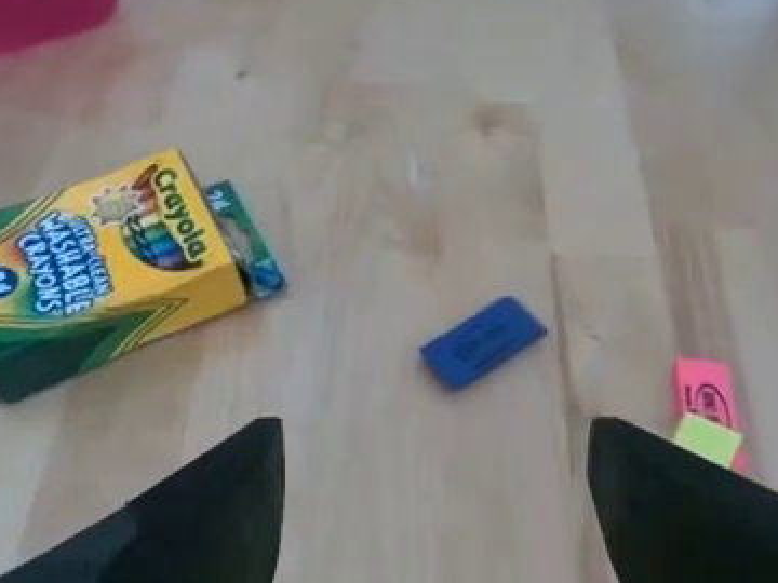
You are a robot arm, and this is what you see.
Two boxes are each made to snugly fit one item, the small blue eraser near (x=493, y=335) or the crayon box near (x=109, y=262). Which box is made for the small blue eraser near (x=493, y=335), the bigger box or the smaller box?
Answer:
the smaller box
Making a two-panel strip of the pink eraser near (x=705, y=396) and the small blue eraser near (x=493, y=335) arranged as they are in the photo, which panel goes on the left, the pink eraser near (x=705, y=396) or the small blue eraser near (x=493, y=335)?
Answer:
the small blue eraser
In a smallest-to-largest lineup, would putting the small blue eraser near (x=493, y=335) before the crayon box near (x=109, y=262) be a mistake?
Answer:
no
If someone meant to list the pink eraser near (x=705, y=396) and the small blue eraser near (x=493, y=335) from right to left but mistakenly went left to right, which would they name first, the small blue eraser near (x=493, y=335) or the pink eraser near (x=705, y=396)?
Answer:
the small blue eraser
